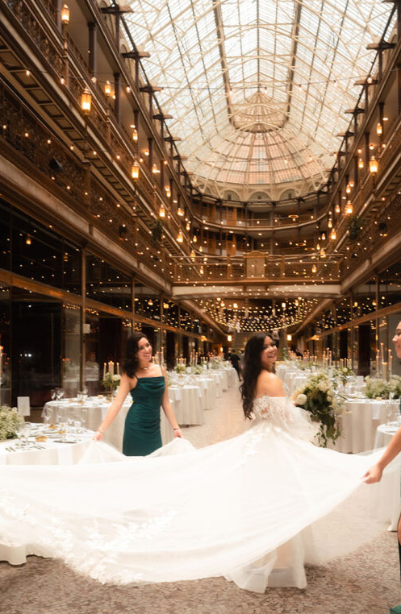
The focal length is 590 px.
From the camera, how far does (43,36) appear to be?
1436 centimetres

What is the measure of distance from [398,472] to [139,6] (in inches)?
959

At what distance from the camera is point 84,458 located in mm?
4337

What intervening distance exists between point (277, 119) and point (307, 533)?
44.1 meters

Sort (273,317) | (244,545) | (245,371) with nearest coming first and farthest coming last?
(244,545) < (245,371) < (273,317)

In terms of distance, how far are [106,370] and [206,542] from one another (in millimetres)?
13739

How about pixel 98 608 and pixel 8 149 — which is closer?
pixel 98 608

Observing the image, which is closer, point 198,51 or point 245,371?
point 245,371

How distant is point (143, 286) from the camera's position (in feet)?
75.1

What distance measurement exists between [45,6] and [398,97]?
1251 centimetres

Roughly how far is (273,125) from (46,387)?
36.9 metres

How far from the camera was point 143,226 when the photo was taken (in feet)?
81.3

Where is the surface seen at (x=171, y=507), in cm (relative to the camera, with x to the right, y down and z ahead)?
(-18, 127, 368)

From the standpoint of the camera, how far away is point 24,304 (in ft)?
37.1

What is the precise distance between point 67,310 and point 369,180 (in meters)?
15.5

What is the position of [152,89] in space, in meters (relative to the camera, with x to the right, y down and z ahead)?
(-2.14, -9.67, 26.62)

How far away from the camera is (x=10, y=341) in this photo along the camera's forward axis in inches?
417

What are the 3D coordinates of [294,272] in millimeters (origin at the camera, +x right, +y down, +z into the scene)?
(4233, -1526, 26827)

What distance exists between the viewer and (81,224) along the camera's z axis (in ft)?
46.9

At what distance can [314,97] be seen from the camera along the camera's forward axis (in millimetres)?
32255

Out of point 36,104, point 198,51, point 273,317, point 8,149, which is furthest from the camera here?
point 273,317

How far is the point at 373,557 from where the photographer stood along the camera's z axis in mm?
4629

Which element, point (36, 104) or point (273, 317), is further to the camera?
point (273, 317)
